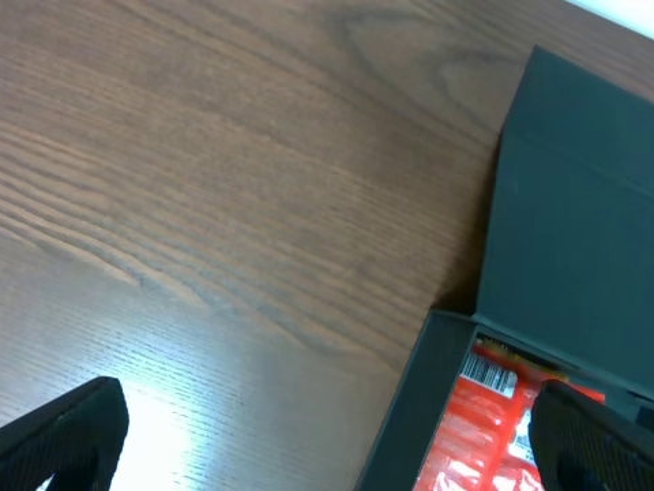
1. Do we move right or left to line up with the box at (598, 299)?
Aligning the TCP with the box at (598, 299) requires a shift to the right.
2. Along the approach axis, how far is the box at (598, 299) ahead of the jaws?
The forward distance from the fingertips along the tool axis to the box at (598, 299) is 19.3 cm.
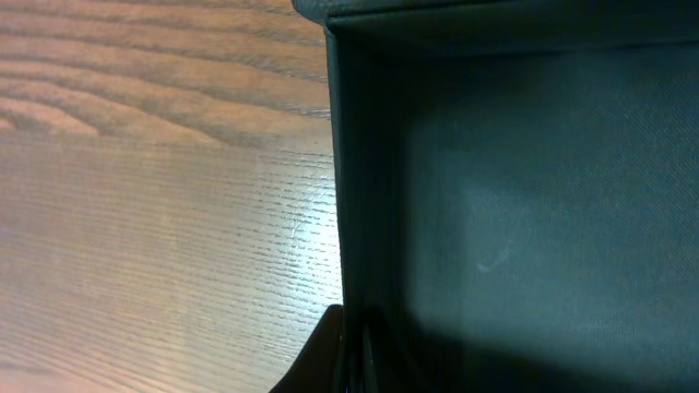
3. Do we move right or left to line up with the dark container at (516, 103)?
Aligning the TCP with the dark container at (516, 103) requires a shift to the right.
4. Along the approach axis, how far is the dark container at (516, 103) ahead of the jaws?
The forward distance from the fingertips along the tool axis to the dark container at (516, 103) is 5.0 cm.
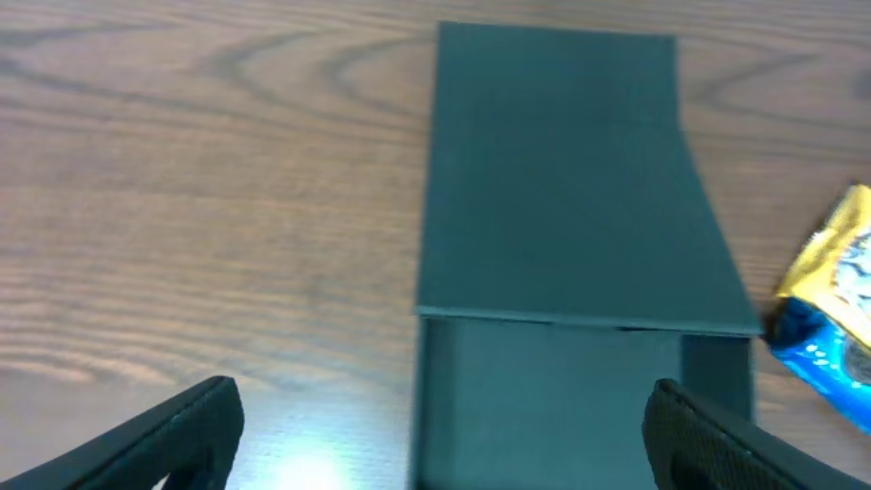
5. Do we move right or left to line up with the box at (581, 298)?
Aligning the TCP with the box at (581, 298) requires a shift to the right.
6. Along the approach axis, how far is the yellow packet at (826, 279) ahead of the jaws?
The forward distance from the fingertips along the tool axis to the yellow packet at (826, 279) is 20.2 cm.
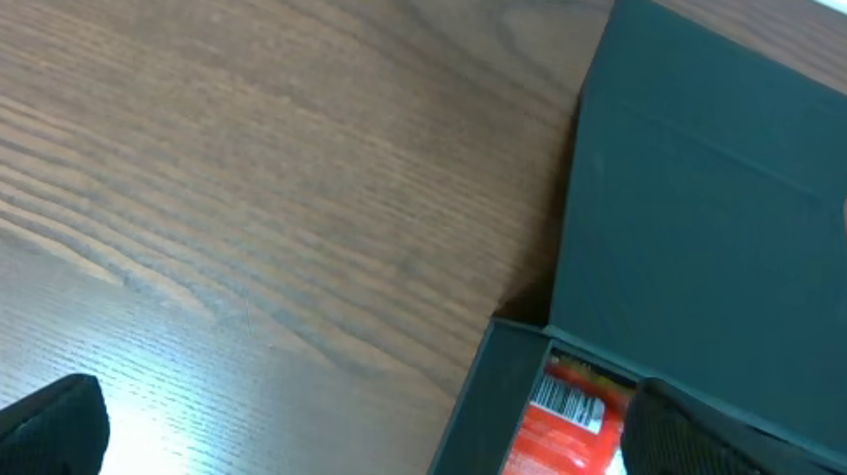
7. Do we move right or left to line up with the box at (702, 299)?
Aligning the TCP with the box at (702, 299) requires a shift to the right.
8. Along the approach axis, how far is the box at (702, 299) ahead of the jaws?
The forward distance from the fingertips along the tool axis to the box at (702, 299) is 19.2 cm.
